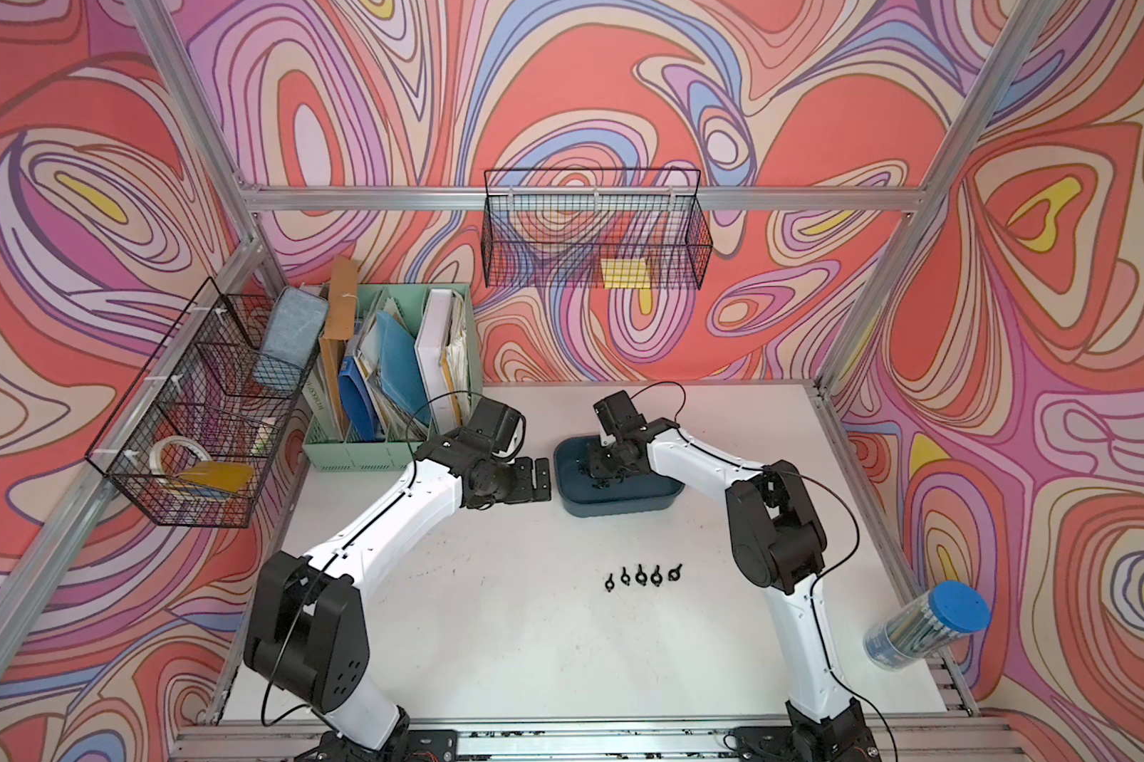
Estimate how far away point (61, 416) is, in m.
0.595
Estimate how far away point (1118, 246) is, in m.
0.613
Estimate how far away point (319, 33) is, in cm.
75.0
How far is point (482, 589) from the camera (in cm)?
92.1
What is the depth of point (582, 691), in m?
0.833
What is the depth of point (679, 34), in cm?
76.1
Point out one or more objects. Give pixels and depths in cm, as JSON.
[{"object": "brown cardboard folder", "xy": [341, 307], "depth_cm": 89.9}, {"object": "blue folder", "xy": [402, 381], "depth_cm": 97.0}, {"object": "grey blue sponge pad", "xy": [300, 316], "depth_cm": 82.2}, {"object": "yellow sticky note pad", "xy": [620, 279], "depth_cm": 84.5}, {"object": "white tape roll", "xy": [204, 456], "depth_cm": 74.7}, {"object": "yellow card in basket", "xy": [227, 477], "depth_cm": 68.8}]
